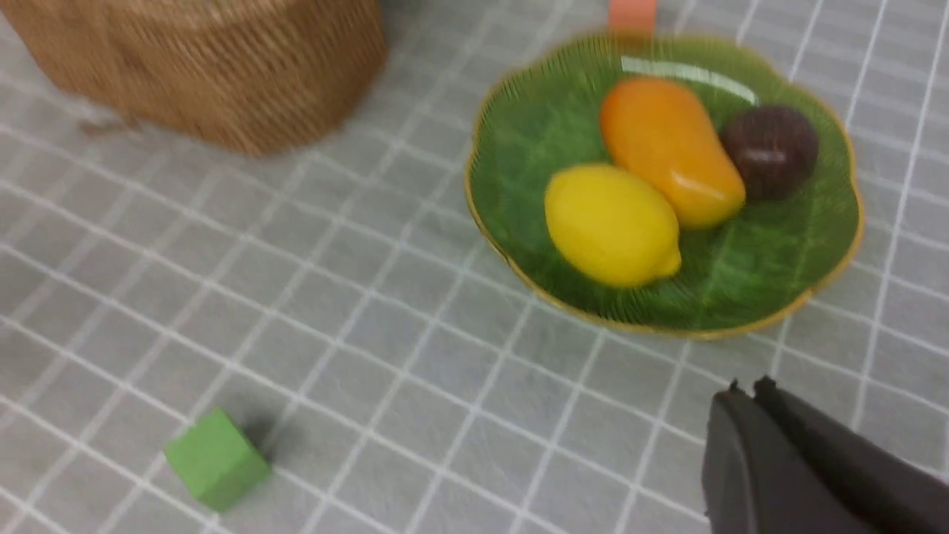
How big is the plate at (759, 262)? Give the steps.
Actual size ≈ 23.7 cm
Edges: (468, 163), (861, 203)
Apparent size = √((861 - 468)² + (203 - 163)²) = 395 px
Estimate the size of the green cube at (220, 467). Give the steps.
Actual size ≈ 4.5 cm
Edges: (188, 429), (243, 495)
Apparent size = √((243 - 188)² + (495 - 429)²) = 86 px
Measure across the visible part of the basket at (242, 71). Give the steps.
Actual size ≈ 24.6 cm
Edges: (49, 77), (374, 77)
Apparent size = 374 - 49 = 325 px
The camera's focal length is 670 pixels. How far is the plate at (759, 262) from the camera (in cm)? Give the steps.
Depth = focal length × actual size / apparent size = 670 × 23.7 / 395 = 40.2 cm
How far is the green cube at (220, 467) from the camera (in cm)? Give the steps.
Depth = focal length × actual size / apparent size = 670 × 4.5 / 86 = 35.1 cm
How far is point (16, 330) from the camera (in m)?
0.416
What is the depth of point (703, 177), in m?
0.396
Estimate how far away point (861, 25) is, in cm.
53.2
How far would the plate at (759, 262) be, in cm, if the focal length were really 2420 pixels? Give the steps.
Depth = focal length × actual size / apparent size = 2420 × 23.7 / 395 = 145.2 cm
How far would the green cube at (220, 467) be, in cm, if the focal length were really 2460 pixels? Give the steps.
Depth = focal length × actual size / apparent size = 2460 × 4.5 / 86 = 128.7 cm
